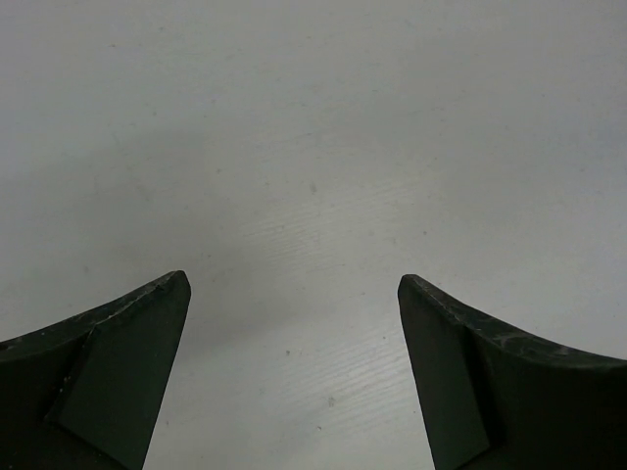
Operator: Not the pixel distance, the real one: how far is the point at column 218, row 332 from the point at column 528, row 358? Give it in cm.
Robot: Approximately 22.4 centimeters.
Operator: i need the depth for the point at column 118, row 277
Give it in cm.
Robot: Roughly 26.1 centimeters.
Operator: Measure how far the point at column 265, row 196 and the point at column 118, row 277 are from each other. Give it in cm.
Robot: 11.6 centimeters or so.
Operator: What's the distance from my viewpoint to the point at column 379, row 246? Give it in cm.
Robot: Its depth is about 28.2 centimeters.
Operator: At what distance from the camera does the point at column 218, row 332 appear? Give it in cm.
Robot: Close to 26.4 centimeters.
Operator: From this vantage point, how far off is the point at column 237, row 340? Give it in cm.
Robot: Its depth is about 26.5 centimeters.
